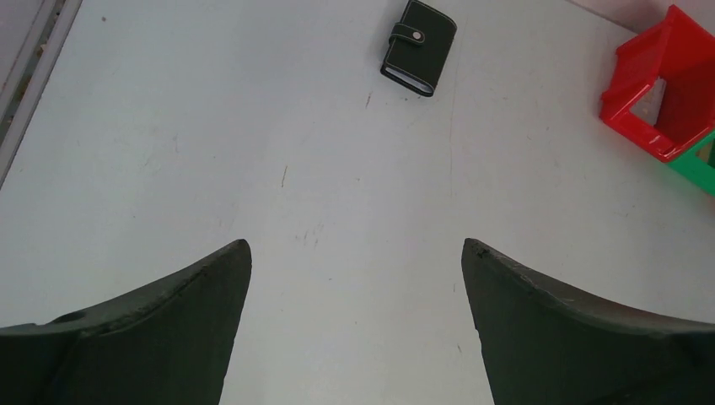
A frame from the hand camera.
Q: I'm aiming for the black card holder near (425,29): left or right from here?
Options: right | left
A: right
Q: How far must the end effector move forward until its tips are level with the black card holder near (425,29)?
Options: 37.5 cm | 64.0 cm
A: 37.5 cm
